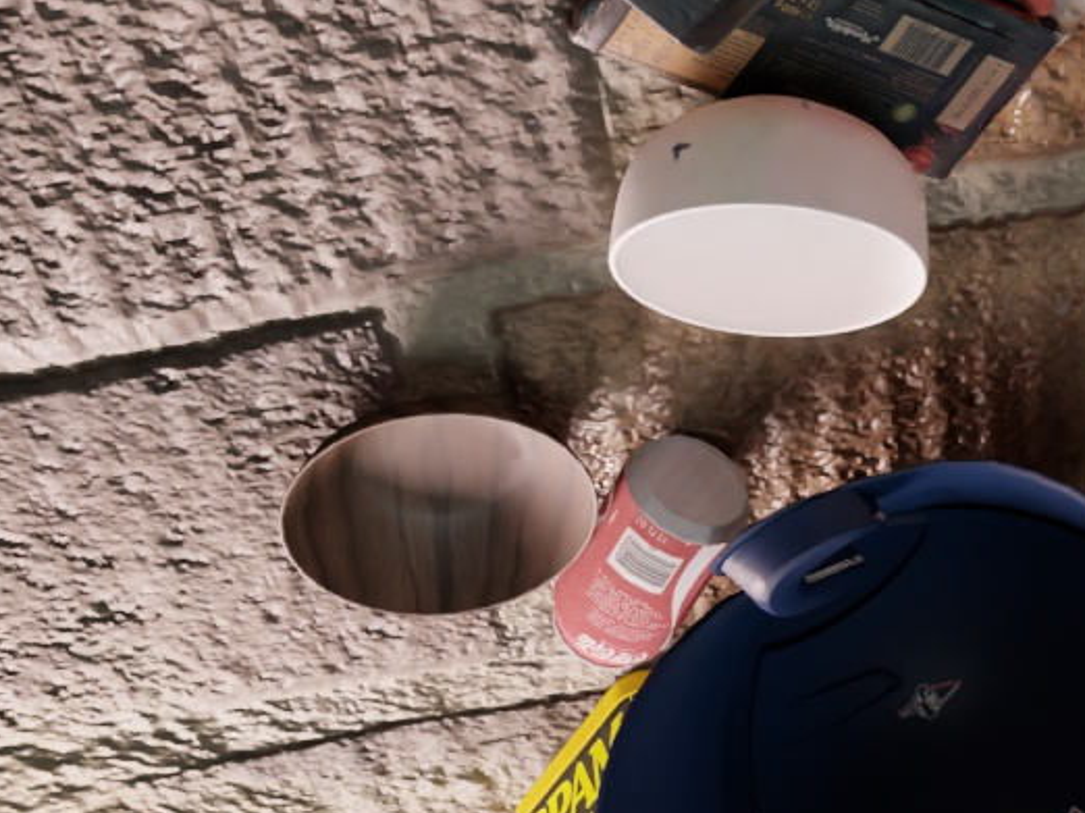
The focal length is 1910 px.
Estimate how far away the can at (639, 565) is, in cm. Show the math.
Endpoints: (716, 447), (577, 655)
Real size: about 10.0 cm
Size in the image = sqrt((716 - 577)^2 + (655 - 447)^2) = 250 px
Distance = focal length * real size / size in the image = 1910 * 10.0 / 250 = 76.4 cm
